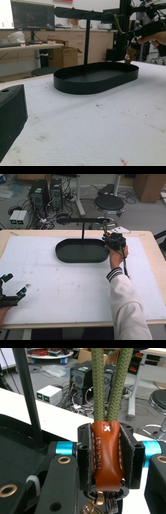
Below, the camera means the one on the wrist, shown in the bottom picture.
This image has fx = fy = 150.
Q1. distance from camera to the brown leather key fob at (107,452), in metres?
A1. 0.083 m.

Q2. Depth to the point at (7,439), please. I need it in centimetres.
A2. 25.5 cm.

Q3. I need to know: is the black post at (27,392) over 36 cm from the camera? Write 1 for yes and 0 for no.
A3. 0

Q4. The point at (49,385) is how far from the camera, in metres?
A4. 2.031 m.

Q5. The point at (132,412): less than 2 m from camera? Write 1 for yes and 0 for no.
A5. 1

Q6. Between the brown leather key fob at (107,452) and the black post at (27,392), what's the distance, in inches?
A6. 5.0 in.

